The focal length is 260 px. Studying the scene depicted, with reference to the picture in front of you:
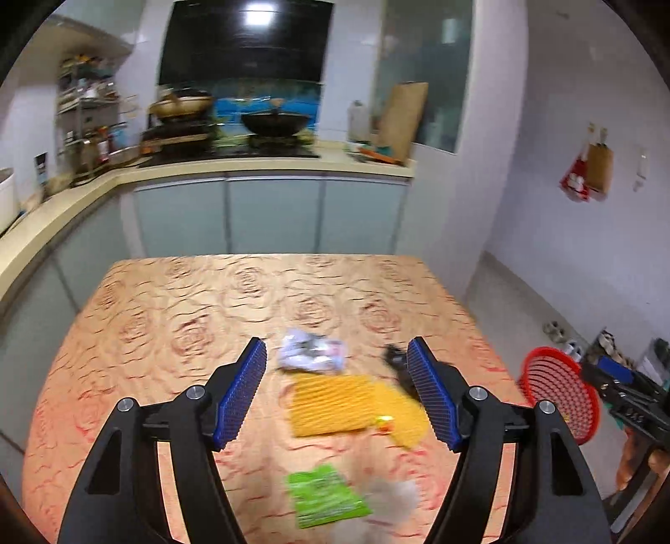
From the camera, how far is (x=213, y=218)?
86.3 centimetres

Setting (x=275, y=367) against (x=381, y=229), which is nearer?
(x=275, y=367)

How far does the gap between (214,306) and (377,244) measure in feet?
3.093

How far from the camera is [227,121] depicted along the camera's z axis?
110.6 centimetres

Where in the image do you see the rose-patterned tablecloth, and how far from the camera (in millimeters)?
(168, 318), 306 millimeters

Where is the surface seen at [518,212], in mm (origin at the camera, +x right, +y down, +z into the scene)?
(1589, -566, 1770)

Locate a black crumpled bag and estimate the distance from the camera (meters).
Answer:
(394,358), 0.291 meters

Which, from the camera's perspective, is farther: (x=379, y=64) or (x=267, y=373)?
(x=379, y=64)

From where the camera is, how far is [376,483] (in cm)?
16.1

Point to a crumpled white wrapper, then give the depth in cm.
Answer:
(312,352), 26.2 cm

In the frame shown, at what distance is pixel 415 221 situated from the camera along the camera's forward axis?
1.046 m

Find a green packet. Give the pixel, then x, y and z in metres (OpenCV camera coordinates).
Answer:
(323, 496), at (-0.009, 0.168, 0.146)

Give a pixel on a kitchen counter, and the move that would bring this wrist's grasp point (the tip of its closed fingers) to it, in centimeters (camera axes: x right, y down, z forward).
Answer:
[268,165], offset (-23.2, -43.0, 69.9)

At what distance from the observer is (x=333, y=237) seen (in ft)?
3.559

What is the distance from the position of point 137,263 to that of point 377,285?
0.462m

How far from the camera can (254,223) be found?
932 mm

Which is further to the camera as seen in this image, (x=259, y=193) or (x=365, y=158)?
(x=365, y=158)

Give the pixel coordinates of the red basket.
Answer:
(557, 393)

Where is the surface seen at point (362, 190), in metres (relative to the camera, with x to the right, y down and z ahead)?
(0.115, -0.357, 1.002)

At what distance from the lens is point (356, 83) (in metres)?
1.174

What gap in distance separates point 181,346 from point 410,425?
0.277 metres

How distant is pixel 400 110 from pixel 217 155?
0.814m

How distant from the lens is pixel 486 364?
0.306 metres
